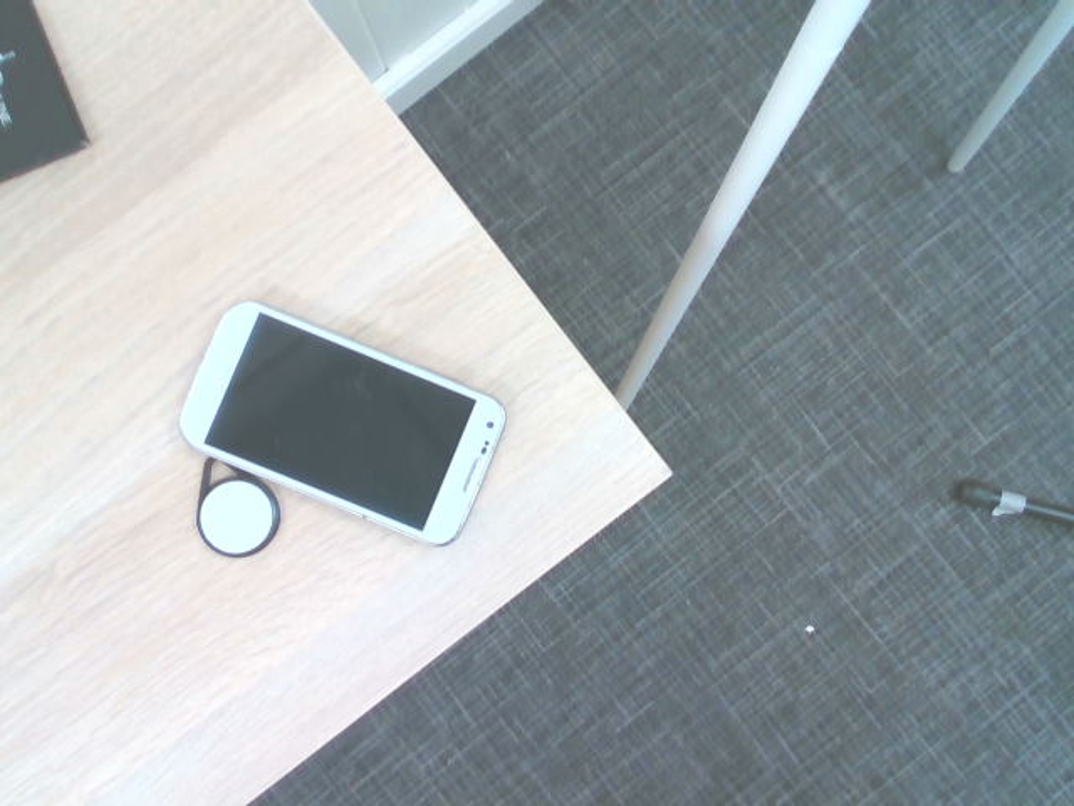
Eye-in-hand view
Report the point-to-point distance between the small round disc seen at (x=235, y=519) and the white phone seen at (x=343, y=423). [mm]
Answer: about 62 millimeters
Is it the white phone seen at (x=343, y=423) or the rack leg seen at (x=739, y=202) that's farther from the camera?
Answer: the rack leg
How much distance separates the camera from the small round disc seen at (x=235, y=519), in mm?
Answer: about 442 millimeters
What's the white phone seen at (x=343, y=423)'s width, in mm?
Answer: about 67 millimeters
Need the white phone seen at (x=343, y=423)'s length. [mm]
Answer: about 132 millimeters
